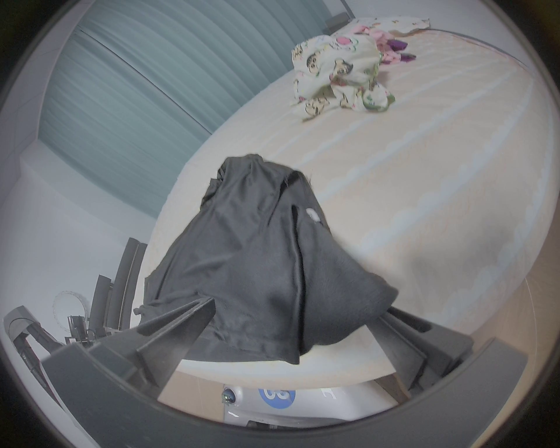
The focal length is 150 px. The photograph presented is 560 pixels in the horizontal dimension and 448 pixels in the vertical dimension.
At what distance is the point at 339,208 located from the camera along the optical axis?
0.477 ft

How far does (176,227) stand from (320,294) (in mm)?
498

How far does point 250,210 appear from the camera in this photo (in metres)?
0.222

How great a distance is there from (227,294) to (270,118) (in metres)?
0.463

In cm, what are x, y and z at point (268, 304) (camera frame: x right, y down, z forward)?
(-1.1, 7.4, 12.9)

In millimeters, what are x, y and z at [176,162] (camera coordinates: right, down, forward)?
(-1223, -732, 1496)

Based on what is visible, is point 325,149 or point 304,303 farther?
point 325,149

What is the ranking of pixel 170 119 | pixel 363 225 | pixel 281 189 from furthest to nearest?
pixel 170 119 > pixel 281 189 > pixel 363 225

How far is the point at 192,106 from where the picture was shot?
109.1cm

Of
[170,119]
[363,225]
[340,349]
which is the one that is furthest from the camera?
[170,119]

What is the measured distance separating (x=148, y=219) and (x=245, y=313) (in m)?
2.744

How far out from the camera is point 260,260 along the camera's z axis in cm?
15.4

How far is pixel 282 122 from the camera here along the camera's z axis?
33.0 cm

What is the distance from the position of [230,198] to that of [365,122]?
25.8cm

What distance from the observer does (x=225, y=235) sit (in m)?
0.231

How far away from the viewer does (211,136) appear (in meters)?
1.029

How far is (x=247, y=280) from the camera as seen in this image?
15.2cm

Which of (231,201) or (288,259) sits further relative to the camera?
(231,201)

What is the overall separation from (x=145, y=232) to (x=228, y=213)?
251.3 cm

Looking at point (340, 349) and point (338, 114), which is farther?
point (338, 114)

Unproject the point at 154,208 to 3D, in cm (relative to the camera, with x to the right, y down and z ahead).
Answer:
(-194.5, -23.6, 191.1)

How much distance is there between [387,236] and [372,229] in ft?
0.048

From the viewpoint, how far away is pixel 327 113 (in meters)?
0.237
